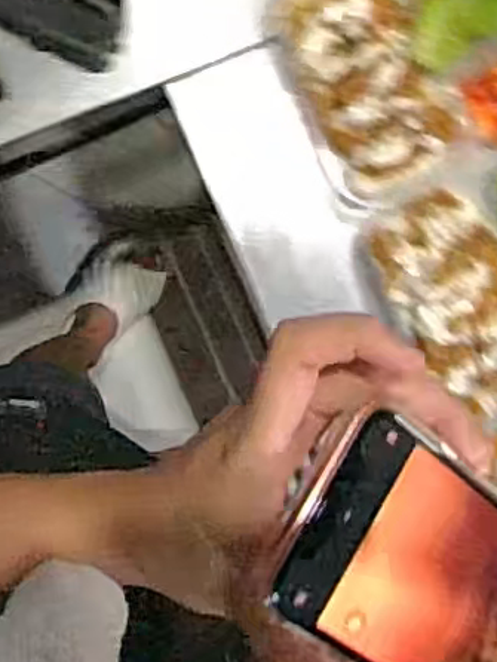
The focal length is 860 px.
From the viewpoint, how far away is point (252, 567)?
0.911ft

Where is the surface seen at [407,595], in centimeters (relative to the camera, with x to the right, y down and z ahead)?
(5.1, 8.6, 28.3)

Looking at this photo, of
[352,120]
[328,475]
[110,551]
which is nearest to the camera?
[328,475]

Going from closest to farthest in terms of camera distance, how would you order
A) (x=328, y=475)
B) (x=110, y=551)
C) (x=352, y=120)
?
(x=328, y=475), (x=110, y=551), (x=352, y=120)

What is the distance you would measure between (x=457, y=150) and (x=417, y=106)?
0.137 ft

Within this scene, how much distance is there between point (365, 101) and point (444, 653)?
15.91 inches

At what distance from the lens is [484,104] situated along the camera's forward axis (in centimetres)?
62.8

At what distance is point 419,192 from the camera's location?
60.4cm

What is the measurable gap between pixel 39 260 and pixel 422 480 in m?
1.13

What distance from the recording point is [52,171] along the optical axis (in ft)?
4.34

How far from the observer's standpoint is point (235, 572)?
0.924 ft

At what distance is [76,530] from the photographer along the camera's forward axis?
313mm

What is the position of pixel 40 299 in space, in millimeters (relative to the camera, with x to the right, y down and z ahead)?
(-329, -51, 1361)

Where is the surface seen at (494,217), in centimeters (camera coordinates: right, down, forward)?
(17.3, -8.0, 61.1)

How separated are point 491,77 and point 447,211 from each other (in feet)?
0.35

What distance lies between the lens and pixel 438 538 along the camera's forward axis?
287mm

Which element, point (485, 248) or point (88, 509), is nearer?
point (88, 509)

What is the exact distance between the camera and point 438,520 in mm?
287

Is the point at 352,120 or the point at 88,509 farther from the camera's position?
the point at 352,120

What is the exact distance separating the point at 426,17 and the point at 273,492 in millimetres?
428

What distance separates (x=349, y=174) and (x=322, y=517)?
395 millimetres

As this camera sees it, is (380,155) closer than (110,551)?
No

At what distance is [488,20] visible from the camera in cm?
60.9
